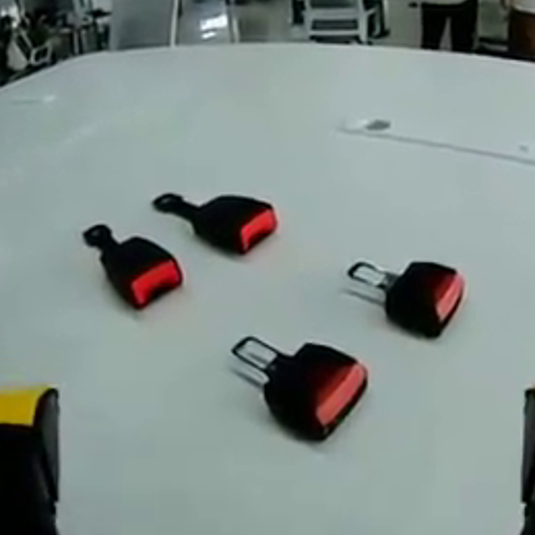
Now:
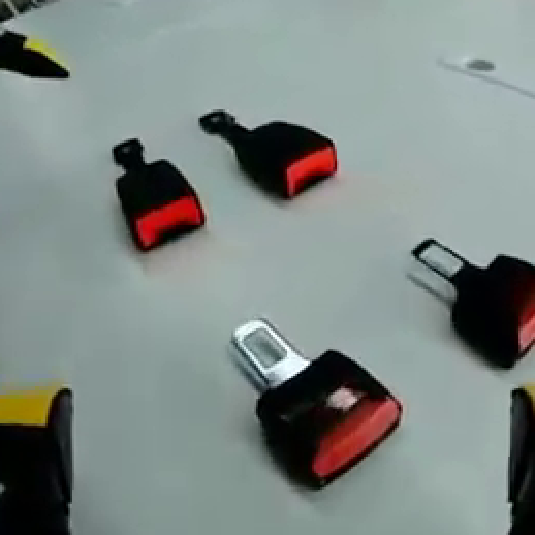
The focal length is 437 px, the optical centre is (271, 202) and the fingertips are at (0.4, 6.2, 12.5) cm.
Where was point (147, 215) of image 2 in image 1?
[136, 280]
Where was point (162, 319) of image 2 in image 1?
[167, 353]
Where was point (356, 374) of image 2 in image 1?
[331, 356]
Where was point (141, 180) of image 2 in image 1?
[119, 255]
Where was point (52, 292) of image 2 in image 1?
[64, 350]
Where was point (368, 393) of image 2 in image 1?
[341, 362]
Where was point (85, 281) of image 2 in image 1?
[90, 336]
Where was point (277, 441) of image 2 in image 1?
[284, 410]
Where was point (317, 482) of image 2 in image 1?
[320, 433]
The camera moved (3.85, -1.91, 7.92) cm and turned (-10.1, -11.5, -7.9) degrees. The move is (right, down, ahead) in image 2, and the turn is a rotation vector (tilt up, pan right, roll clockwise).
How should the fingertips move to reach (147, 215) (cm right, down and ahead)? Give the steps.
Match in image 1: (136, 280)
Lens distortion: small
With the camera's turn undone = (136, 280) rotated by (10.1, 11.5, 7.9) degrees = (225, 188)
Parallax in x = 225 - 147 = 78 px
Pixels from centre = 225 - 271 = -46 px
Depth = (focal length · move right - pixels from centre · move ahead) / parallax = (437 · 3.85 - (-46) · 7.92) / 78 = (1682.45 - (-364.32)) / 78 = 2046.77 / 78 = 26.2 cm
Right of the camera ≈ -7.6 cm
Down from the camera ≈ 0.9 cm
Offset = (right, down, depth) - fingertips = (-7.6, 0.9, 26.2) - (0.4, 6.2, 12.5) = (-8.0, -5.3, 13.7) cm
If I closed now, would that point be between the fingertips? no
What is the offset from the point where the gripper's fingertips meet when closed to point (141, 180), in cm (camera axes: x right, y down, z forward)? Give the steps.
Match in image 1: (119, 255)
Lens distortion: small
With the camera's turn undone = (119, 255) rotated by (10.1, 11.5, 7.9) degrees = (212, 163)
Parallax in x = 212 - 141 = 71 px
Pixels from centre = 212 - 271 = -59 px
Depth = (focal length · move right - pixels from centre · move ahead) / parallax = (437 · 3.85 - (-59) · 7.92) / 71 = (1682.45 - (-467.28)) / 71 = 2149.73 / 71 = 30.3 cm
Right of the camera ≈ -9.3 cm
Down from the camera ≈ -1.5 cm
Offset = (right, down, depth) - fingertips = (-9.3, -1.5, 30.3) - (0.4, 6.2, 12.5) = (-9.7, -7.7, 17.8) cm
If I closed now, would that point be between the fingertips? no
